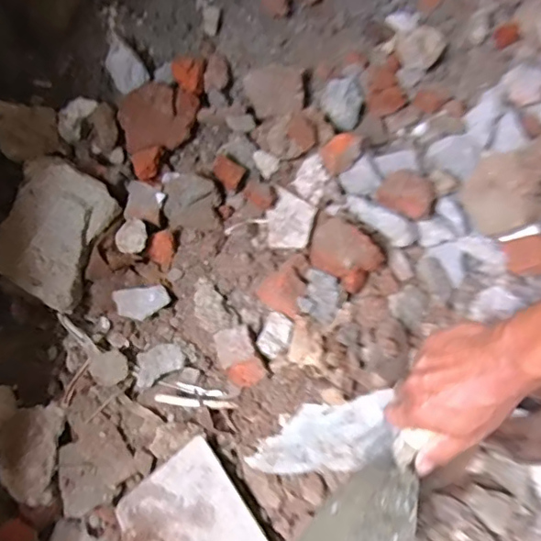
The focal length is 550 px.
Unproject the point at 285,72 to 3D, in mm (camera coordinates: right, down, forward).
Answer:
(20, -265, 733)

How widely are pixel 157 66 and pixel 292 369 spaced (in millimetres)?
452

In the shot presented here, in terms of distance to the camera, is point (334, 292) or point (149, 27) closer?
point (334, 292)

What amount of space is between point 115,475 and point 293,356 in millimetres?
231

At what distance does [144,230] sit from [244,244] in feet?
0.40

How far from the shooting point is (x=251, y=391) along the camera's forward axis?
1.941ft

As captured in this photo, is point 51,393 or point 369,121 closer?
point 51,393

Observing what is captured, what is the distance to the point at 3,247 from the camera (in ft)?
2.10

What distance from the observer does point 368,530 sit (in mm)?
480

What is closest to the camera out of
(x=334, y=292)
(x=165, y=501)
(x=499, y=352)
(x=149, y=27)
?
(x=499, y=352)

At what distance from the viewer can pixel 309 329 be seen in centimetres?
60.6

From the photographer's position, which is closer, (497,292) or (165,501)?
(165,501)

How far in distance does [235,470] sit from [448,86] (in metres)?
0.58

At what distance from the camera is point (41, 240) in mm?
630

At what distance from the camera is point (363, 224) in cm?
69.3

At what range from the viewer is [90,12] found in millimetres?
745

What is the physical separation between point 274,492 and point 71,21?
64.8 centimetres

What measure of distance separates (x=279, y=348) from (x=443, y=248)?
0.26 meters

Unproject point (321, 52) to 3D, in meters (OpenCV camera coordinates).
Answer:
(0.072, -0.309, 0.776)

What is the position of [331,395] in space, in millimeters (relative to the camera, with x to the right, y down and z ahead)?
(66, 135, 590)

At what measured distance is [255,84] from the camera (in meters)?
0.72

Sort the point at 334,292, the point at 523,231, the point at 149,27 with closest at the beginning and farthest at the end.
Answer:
1. the point at 334,292
2. the point at 523,231
3. the point at 149,27

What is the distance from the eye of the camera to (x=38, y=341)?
2.190 ft
